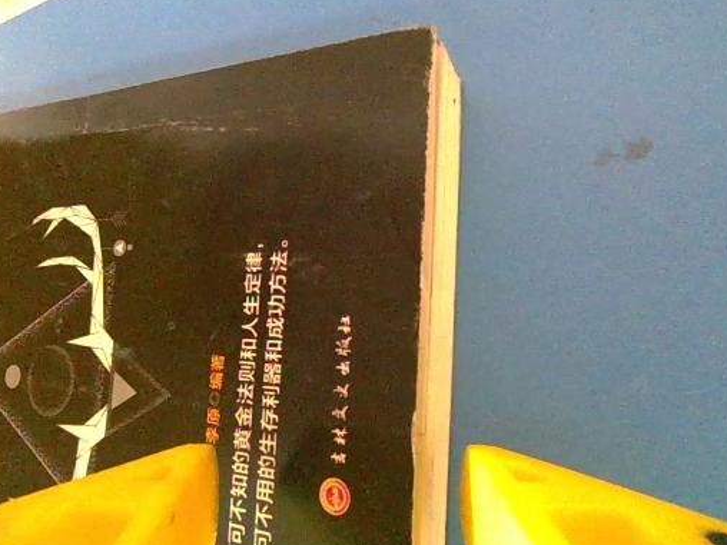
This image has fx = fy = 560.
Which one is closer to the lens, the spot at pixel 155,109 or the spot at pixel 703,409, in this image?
spot at pixel 703,409
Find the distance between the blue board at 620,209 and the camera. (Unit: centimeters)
10.6
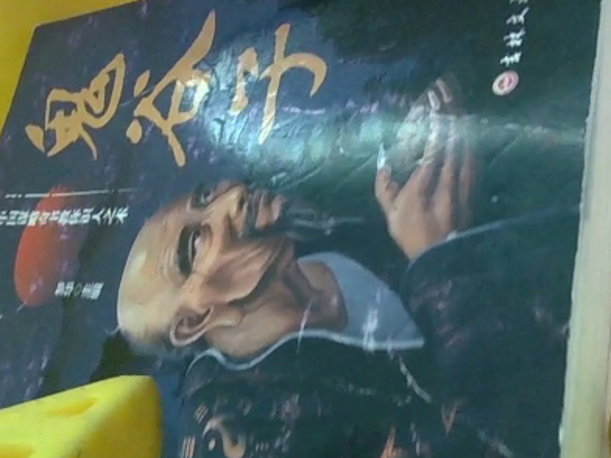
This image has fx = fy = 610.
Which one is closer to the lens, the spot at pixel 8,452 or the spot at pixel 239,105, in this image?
spot at pixel 8,452
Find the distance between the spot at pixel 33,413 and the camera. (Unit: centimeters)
8.4
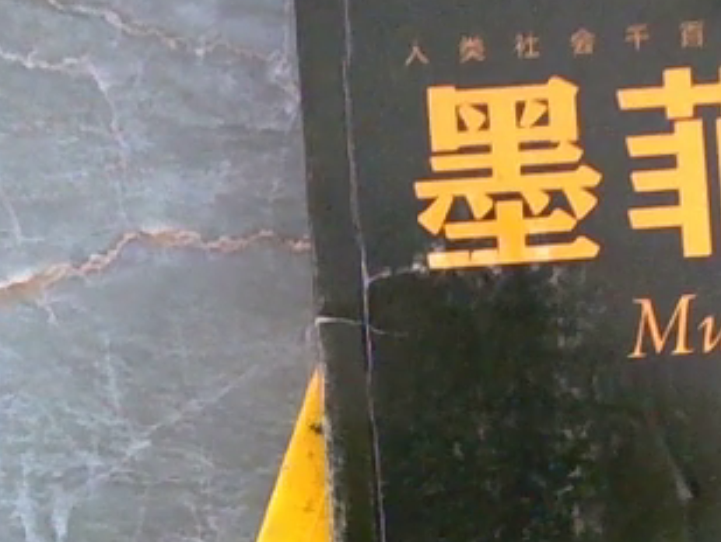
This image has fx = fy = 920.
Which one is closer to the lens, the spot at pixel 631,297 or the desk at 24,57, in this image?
spot at pixel 631,297
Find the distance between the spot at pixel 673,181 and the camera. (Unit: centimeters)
12.2
